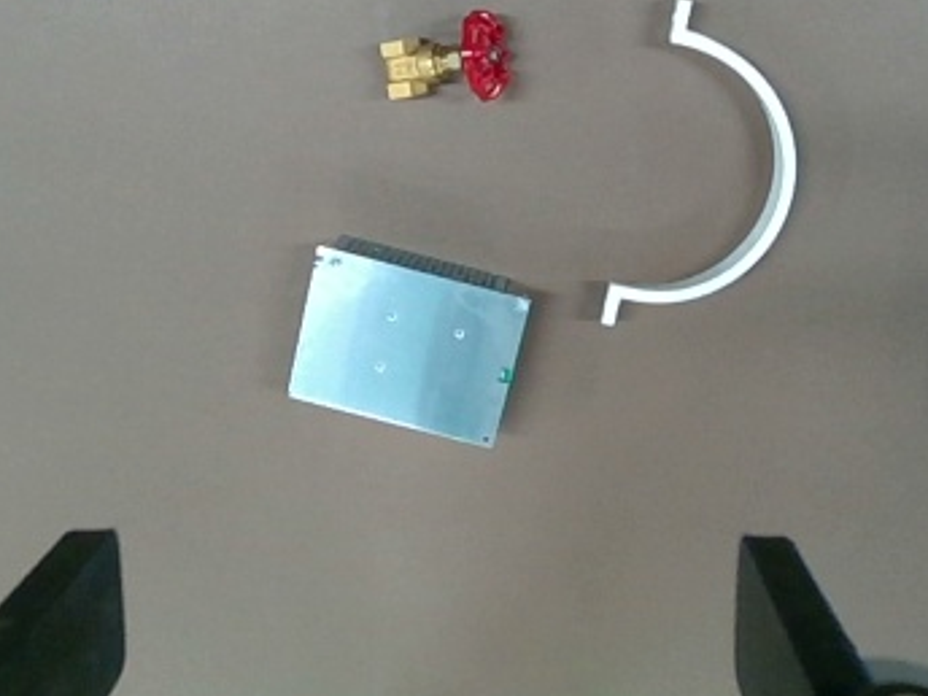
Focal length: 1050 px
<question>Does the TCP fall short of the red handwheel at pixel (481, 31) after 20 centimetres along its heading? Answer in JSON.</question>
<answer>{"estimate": true}</answer>
